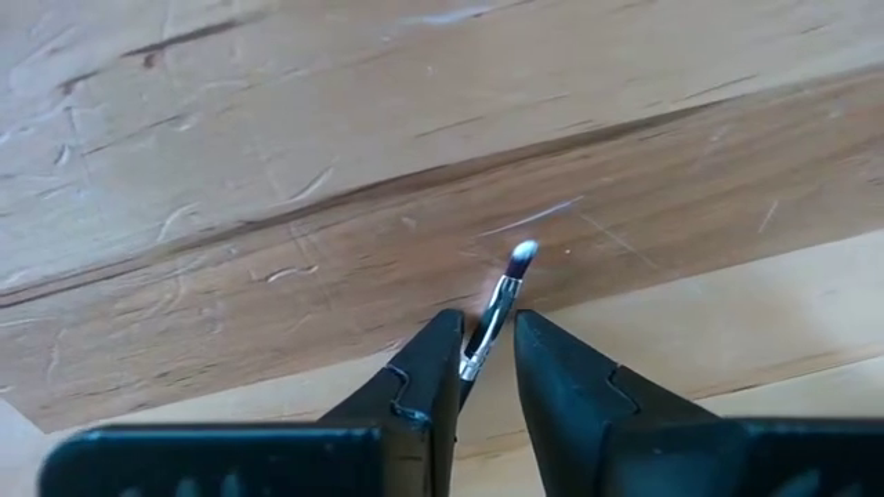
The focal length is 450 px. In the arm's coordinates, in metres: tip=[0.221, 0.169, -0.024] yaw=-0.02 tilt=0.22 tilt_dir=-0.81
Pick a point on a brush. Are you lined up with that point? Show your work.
Brush: pixel (504, 294)
Where the gripper would land: (496, 328)
Error right in the picture ≈ 0.001 m
Error up in the picture ≈ 0.010 m
Picture right, in the arm's axes = (cos(yaw), sin(yaw)) = (cos(-0.02), sin(-0.02)) = (1.000, -0.020)
Picture up, in the arm's axes = (-sin(yaw), cos(yaw)) = (0.020, 1.000)
Move = error right × picture right + error up × picture up = 0.001 × (1.000, -0.020) + 0.010 × (0.020, 1.000) = (0.001, 0.010) m
New position = tip + move = (0.221, 0.169) + (0.001, 0.010) = (0.222, 0.179) m
Distance to move = √(0.001² + 0.010²) = 0.010 m
Lined up (within 0.02 m)? 0.010 < 0.02, so yes
